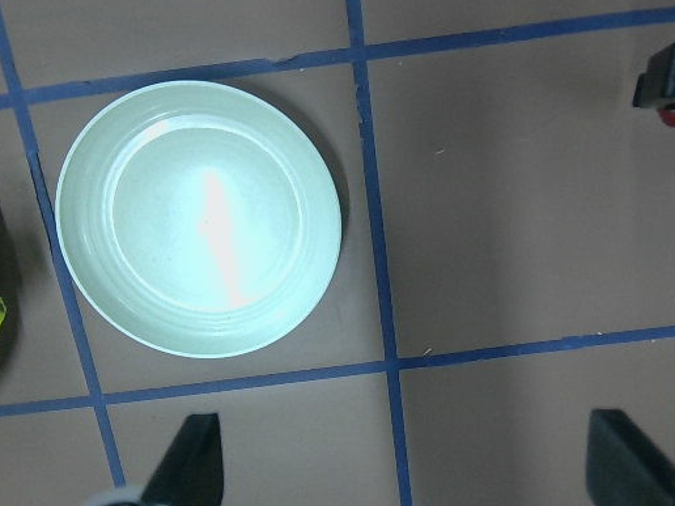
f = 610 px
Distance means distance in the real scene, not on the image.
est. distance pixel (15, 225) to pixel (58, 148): 68 mm
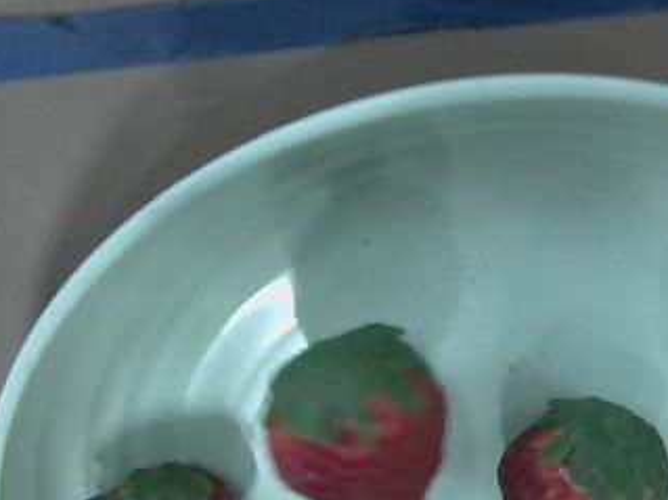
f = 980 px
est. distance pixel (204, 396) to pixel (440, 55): 78 mm
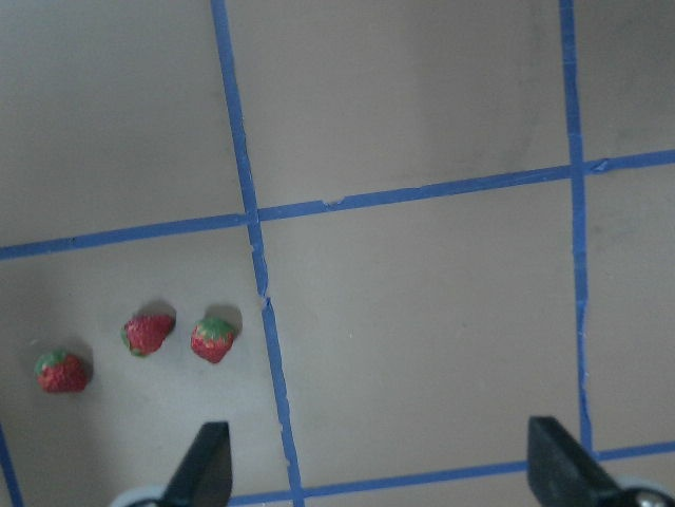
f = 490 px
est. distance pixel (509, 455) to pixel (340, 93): 320 mm
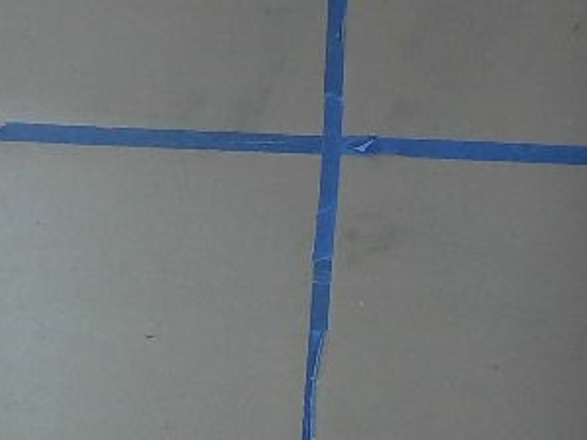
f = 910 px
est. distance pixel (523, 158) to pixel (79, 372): 266 mm
